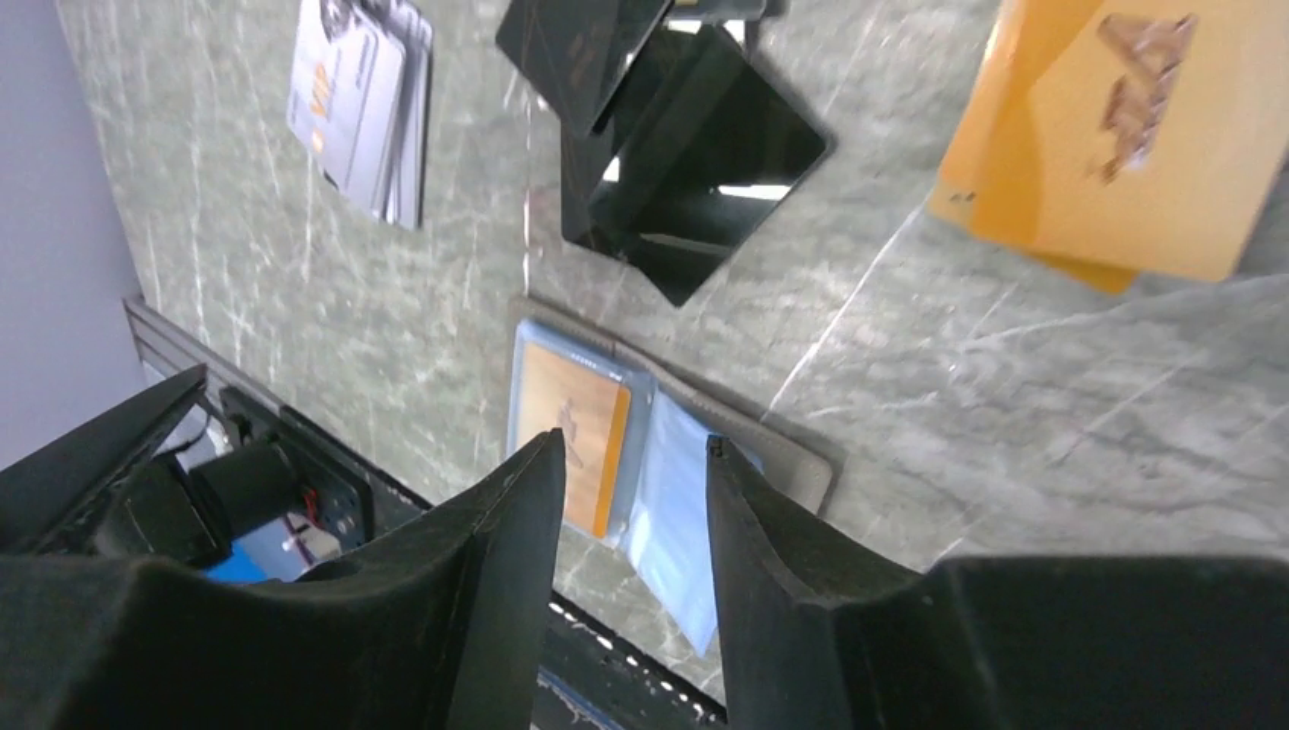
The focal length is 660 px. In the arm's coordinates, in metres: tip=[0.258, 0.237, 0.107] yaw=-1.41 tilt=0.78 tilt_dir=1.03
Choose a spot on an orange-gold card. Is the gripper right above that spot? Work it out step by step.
Orange-gold card: pixel (1139, 140)
Going straight down, the gripper lands at: (815, 328)
Error right in the picture ≈ 0.077 m
Error up in the picture ≈ 0.063 m
Picture right, in the arm's axes = (cos(yaw), sin(yaw)) = (cos(-1.41), sin(-1.41)) = (0.160, -0.987)
Picture up, in the arm's axes = (-sin(yaw), cos(yaw)) = (0.987, 0.160)
Move = error right × picture right + error up × picture up = 0.077 × (0.160, -0.987) + 0.063 × (0.987, 0.160) = (0.075, -0.066) m
Goal = tip + move = (0.258, 0.237) + (0.075, -0.066) = (0.333, 0.171) m
Length of the move = √(0.075² + (-0.066)²) = 0.100 m
Lined up (within 0.02 m)? 0.100 ≥ 0.02, so no
